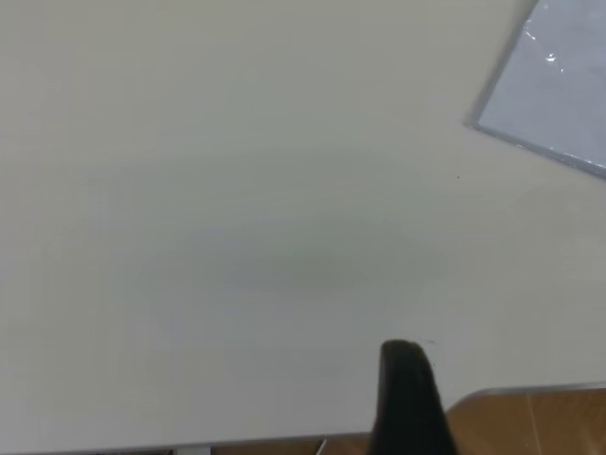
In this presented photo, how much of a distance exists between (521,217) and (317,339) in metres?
0.19

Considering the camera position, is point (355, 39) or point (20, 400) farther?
point (355, 39)

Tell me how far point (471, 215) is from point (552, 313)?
9.4cm

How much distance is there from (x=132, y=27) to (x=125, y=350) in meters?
0.30

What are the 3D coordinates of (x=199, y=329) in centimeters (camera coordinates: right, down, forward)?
(-7.4, 7.3, 46.6)

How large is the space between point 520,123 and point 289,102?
19.5 cm

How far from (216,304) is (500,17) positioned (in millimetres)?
365

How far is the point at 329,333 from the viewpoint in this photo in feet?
1.53

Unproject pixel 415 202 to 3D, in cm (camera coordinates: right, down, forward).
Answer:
(8.9, -2.0, 51.8)

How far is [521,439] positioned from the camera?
1.21m

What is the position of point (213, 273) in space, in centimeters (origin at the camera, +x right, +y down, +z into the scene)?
(-6.7, 3.5, 48.6)

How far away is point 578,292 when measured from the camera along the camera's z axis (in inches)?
19.14

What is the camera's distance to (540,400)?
123.2 centimetres

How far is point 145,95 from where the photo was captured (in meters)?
0.56

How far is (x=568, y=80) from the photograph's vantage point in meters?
0.57

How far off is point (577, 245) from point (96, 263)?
0.36 metres

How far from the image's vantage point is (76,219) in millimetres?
503

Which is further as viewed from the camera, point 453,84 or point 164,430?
point 453,84

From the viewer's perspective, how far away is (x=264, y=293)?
0.48 meters

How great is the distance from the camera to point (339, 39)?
0.59m
